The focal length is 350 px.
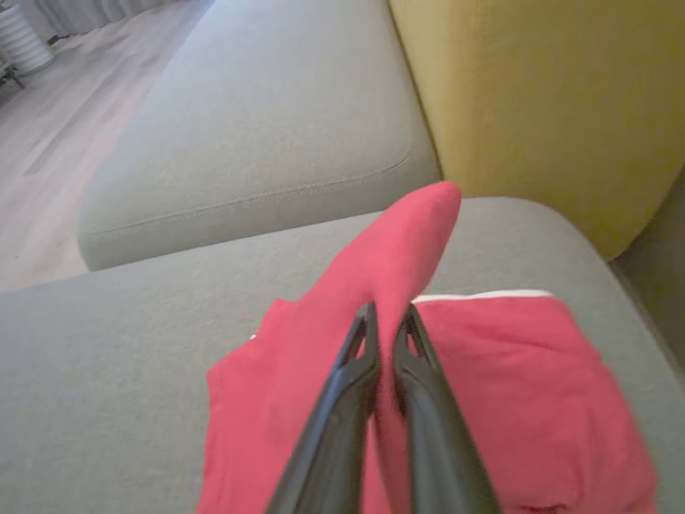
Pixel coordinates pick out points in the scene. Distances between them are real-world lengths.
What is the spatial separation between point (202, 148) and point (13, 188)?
4.792ft

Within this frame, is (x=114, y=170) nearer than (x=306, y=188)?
No

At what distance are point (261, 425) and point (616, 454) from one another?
0.647 ft

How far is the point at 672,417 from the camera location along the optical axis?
181mm

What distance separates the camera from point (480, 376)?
19.1 cm

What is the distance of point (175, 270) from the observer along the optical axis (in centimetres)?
37.4

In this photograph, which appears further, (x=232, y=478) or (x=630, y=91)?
(x=630, y=91)

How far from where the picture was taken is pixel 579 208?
0.430 meters

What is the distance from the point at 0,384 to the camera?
12.36 inches

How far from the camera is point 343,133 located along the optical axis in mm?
499

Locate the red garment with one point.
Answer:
(517,370)

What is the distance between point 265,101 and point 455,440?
2.020 feet

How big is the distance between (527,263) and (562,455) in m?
0.166

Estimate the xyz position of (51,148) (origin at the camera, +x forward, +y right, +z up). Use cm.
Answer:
(167.9, -127.1, 47.0)

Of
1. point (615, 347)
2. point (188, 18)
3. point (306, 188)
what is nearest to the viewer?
point (615, 347)

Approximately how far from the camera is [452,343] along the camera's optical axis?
0.209 m

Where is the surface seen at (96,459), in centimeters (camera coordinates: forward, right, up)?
(24.4, -16.9, -13.9)

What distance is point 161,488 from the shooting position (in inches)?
8.69
